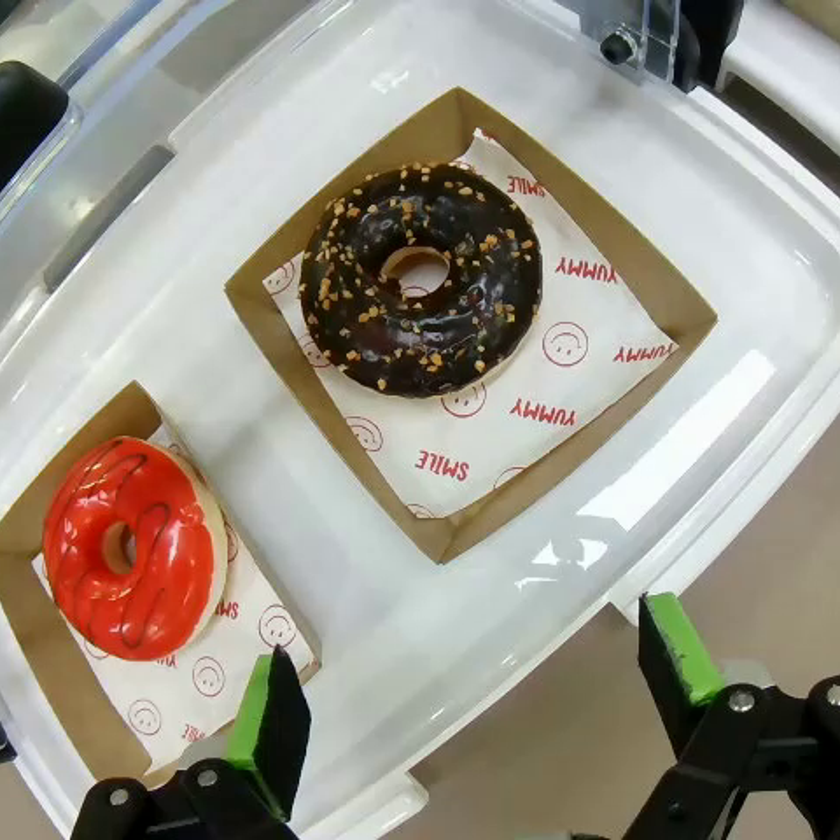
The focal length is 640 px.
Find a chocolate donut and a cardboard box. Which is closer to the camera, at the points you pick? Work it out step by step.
Chocolate donut: pixel (427, 345), depth ≈ 22.0 cm
Cardboard box: pixel (440, 132), depth ≈ 24.5 cm
Depths: 22.0 < 24.5
Closer to the camera: chocolate donut
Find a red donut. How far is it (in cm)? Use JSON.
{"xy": [140, 611], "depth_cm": 23.7}
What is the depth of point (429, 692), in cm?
23.1
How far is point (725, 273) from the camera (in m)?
0.226
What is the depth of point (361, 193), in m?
0.233
